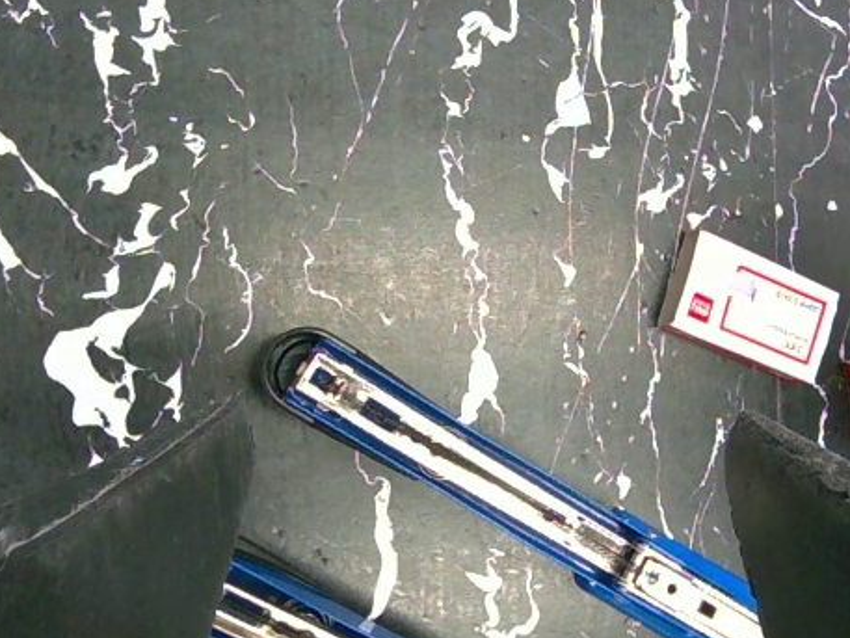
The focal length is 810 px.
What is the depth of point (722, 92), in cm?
31.9
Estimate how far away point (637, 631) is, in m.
0.305
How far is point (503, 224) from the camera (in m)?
0.291
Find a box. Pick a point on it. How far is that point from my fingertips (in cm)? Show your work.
Where the fingertips would meet: at (482, 422), depth ≈ 14.9 cm
Box: at (754, 309), depth ≈ 30.9 cm
Ahead = object depth − fingertip depth = 30.9 − 14.9 = 16.0 cm
Right of the fingertips ≈ 10.2 cm
Down from the fingertips ≈ -2.4 cm
Distance = √(ahead² + right² + down²) = √(16.0² + 10.2² + (-2.4)²) = 19.1 cm
